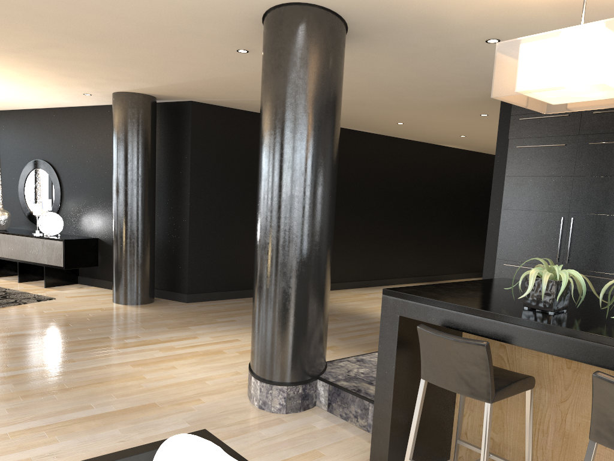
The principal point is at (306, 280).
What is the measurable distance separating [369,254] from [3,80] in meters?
6.09

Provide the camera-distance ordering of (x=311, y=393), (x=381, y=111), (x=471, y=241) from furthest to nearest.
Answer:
(x=471, y=241), (x=381, y=111), (x=311, y=393)

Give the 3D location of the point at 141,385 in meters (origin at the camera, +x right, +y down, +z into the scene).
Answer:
(-1.30, 0.82, 4.16)

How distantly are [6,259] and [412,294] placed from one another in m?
7.76

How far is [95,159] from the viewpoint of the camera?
800 centimetres

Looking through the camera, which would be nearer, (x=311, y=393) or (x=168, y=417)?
(x=168, y=417)

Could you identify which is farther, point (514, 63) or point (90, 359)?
point (90, 359)

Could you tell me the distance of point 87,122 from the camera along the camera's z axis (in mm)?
7996

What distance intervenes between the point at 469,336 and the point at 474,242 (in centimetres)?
915

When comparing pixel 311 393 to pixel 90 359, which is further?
pixel 90 359

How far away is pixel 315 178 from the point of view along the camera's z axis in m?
3.58

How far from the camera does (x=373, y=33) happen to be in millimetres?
3870

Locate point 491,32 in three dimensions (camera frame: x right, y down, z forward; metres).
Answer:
(1.29, -1.74, 3.70)

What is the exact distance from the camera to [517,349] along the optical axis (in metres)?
2.83

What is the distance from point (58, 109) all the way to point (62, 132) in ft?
1.20

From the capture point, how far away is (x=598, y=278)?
16.0 ft

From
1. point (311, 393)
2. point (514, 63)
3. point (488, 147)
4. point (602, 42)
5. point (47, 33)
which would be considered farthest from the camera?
point (488, 147)

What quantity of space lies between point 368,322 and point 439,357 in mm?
4401

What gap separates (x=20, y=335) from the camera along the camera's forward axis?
5.38 meters

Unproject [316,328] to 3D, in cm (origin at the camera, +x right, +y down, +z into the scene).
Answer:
(7, 34, 382)

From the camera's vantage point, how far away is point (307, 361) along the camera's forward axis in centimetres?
379

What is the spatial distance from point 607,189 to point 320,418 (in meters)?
3.34

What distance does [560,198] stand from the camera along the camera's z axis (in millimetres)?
5112
